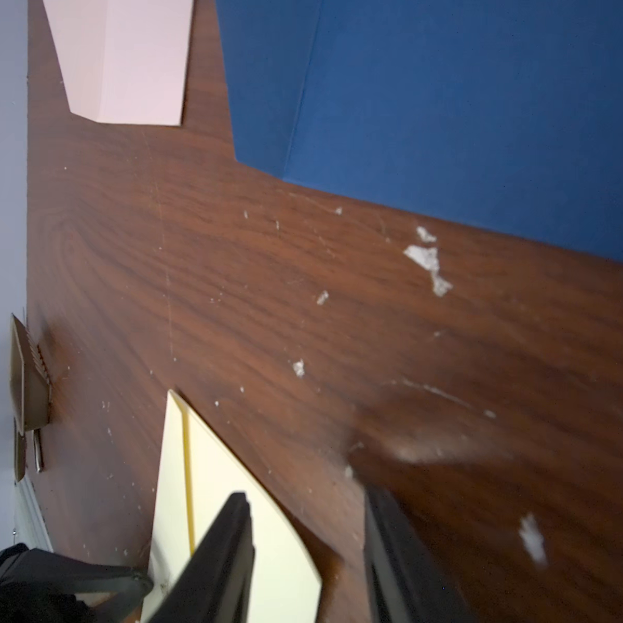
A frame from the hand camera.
(1) The blue sheet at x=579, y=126: lateral and vertical shift needed to align the TCP?
Solution: Right: 5.3 centimetres; up: 8.8 centimetres.
(2) Measured only along the gripper's pointing direction, how far away from the fingertips is the cream envelope at x=195, y=457?
Solution: 5.9 centimetres.
(3) State the lateral offset of the cream envelope at x=195, y=457 with respect to the gripper tips.
Solution: Left: 4.9 centimetres.
(4) Determine the axial distance between the fingertips and the blue sheet.
Solution: 1.1 centimetres.
